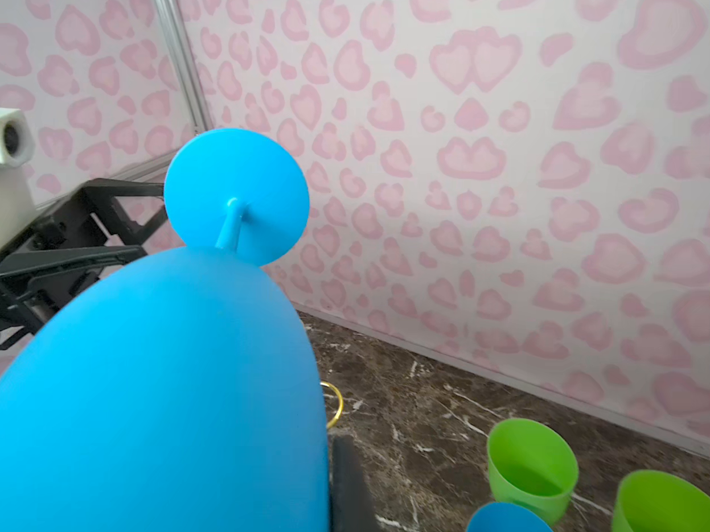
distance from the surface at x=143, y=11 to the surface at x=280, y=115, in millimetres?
337 mm
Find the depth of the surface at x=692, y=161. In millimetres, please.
461 mm
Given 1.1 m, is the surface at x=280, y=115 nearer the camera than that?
yes
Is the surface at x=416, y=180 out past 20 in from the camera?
yes
